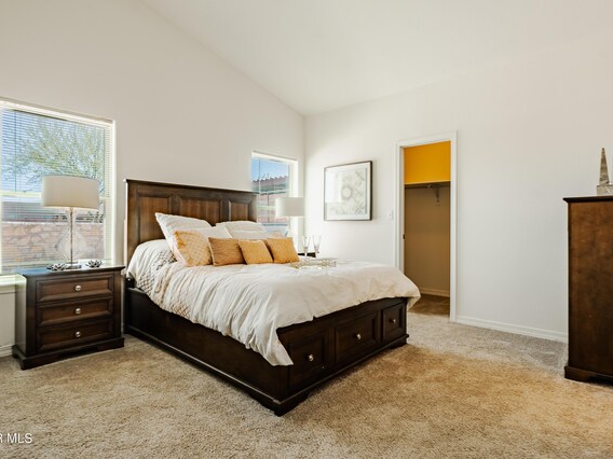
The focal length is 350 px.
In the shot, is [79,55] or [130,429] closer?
[130,429]

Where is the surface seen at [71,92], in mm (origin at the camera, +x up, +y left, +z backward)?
(1278, 2182, -3267)

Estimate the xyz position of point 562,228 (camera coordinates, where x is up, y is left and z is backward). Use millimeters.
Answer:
(6, -2432, -3390)

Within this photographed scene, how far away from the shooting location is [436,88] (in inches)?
166

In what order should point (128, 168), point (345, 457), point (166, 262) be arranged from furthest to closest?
point (128, 168), point (166, 262), point (345, 457)

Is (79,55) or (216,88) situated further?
(216,88)

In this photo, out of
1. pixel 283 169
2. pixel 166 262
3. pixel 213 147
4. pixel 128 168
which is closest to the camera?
pixel 166 262

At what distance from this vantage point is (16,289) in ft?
9.52

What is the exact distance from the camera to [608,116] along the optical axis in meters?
3.18

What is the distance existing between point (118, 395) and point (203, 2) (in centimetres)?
366

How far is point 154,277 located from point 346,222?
2.85 meters

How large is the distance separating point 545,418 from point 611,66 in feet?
10.1

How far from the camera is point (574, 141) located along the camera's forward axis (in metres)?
3.33

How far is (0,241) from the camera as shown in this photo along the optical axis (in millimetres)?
2949

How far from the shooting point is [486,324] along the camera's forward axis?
387cm

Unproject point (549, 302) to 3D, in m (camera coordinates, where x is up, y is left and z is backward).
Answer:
(-0.71, -2.37, -3.48)

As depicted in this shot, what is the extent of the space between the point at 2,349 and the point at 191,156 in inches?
99.9

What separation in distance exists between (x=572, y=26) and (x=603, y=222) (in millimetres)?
1905

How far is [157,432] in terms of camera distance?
182 centimetres

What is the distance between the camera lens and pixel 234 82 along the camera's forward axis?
15.3ft

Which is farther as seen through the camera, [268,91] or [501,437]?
[268,91]

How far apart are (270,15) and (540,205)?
3319mm

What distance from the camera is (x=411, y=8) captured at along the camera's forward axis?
320 centimetres
